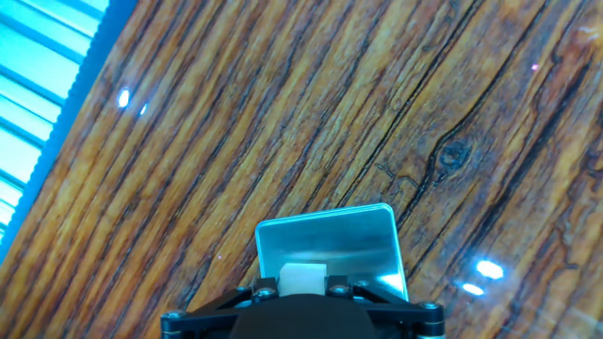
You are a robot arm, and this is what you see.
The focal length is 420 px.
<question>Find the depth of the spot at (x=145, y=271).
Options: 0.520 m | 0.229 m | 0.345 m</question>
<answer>0.345 m</answer>
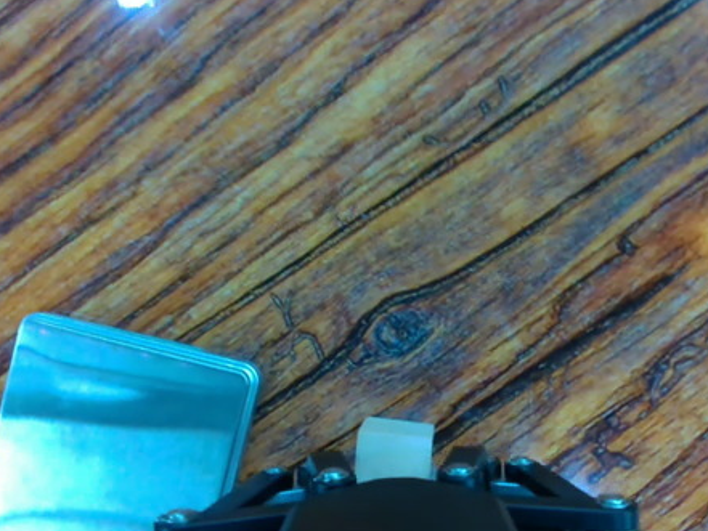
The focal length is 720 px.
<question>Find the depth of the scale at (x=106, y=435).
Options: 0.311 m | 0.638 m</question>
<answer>0.311 m</answer>
